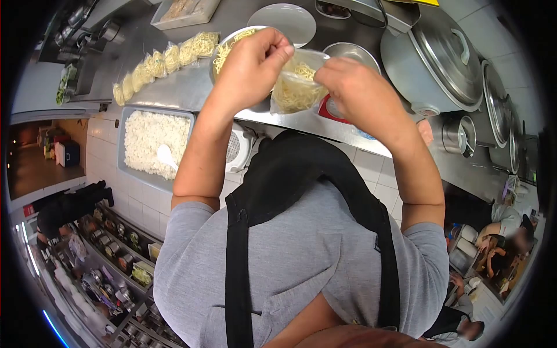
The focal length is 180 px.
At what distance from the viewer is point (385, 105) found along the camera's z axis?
183 millimetres

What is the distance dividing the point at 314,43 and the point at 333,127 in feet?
1.281

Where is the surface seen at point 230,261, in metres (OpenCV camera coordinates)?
(-0.055, 0.103, 0.179)

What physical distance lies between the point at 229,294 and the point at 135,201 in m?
2.381

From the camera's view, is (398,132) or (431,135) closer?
(398,132)

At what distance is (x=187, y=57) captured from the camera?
0.540 metres

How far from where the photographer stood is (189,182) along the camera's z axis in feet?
0.963

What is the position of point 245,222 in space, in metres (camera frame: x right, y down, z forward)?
(-0.043, 0.066, 0.221)

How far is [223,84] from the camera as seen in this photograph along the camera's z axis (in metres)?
0.193

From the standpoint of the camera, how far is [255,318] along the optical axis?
0.417 ft

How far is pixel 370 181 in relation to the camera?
4.941 feet

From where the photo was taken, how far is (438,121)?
0.562 metres

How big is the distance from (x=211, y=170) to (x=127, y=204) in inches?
97.01

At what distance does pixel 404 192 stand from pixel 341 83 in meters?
0.265

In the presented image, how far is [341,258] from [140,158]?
116.0cm

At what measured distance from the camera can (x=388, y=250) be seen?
189mm

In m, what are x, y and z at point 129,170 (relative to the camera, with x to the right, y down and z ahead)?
(-0.969, -0.009, 0.858)

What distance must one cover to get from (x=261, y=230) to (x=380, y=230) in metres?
0.169

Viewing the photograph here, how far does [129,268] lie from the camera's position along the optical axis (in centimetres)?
106.1
